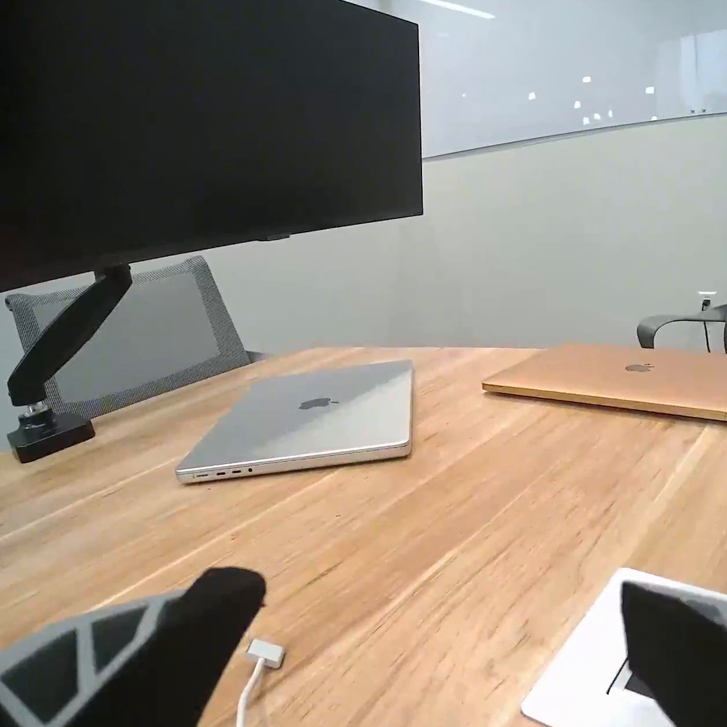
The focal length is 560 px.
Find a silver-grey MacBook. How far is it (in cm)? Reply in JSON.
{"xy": [338, 416], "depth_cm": 59.8}
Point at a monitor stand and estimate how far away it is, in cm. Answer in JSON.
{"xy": [45, 432], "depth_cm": 66.9}
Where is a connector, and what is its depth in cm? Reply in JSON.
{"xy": [261, 651], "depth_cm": 28.6}
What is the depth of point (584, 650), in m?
0.27
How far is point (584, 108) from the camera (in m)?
2.23
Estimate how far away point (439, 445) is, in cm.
52.9
